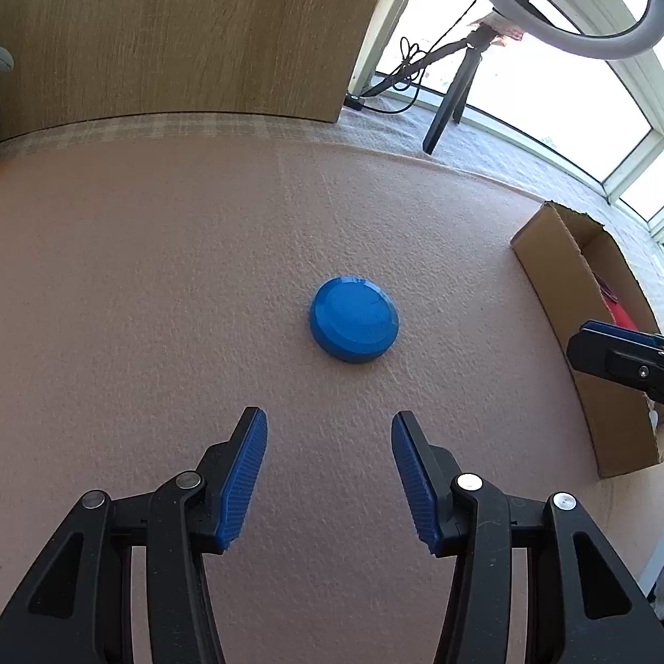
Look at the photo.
1. If this photo were rotated a quarter turn clockwise, which part would the cardboard box at 561,246 end up in, bottom or top?
bottom
2. Moving the cardboard box at 561,246 the least distance sideways to touch a side border, which border, left or right, would it touch?
right
